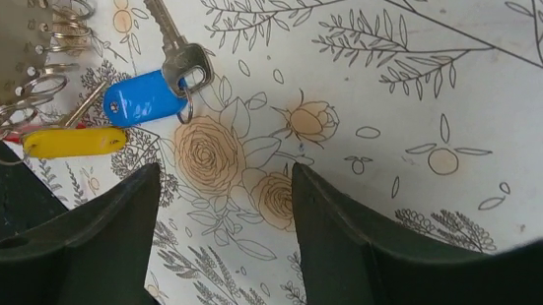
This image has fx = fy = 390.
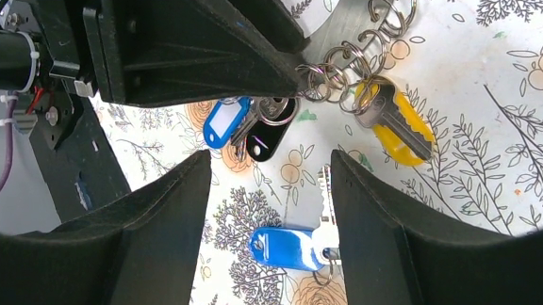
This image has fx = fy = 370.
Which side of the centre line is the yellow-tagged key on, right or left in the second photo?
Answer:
right
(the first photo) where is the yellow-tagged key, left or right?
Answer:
left
